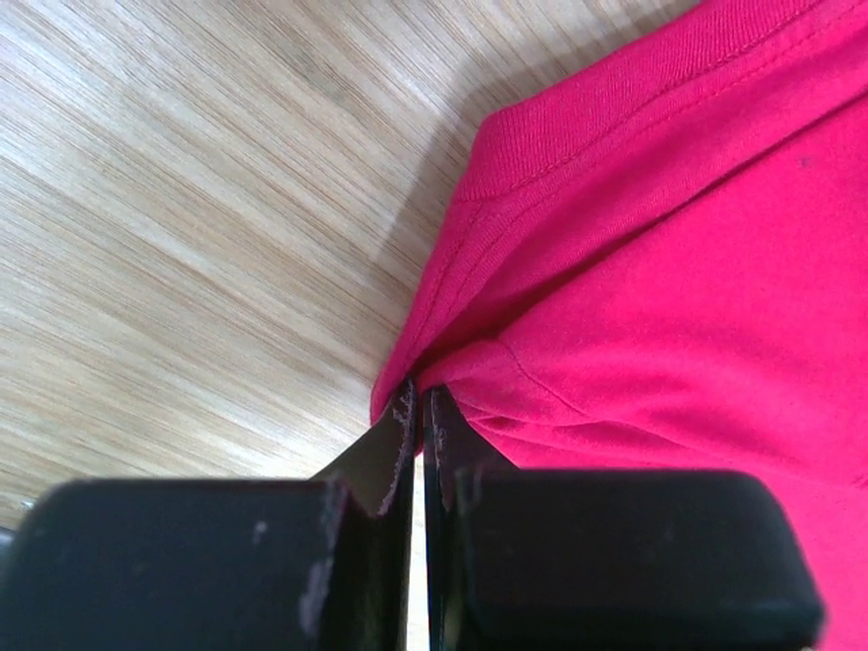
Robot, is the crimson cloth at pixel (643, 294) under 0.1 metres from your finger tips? yes
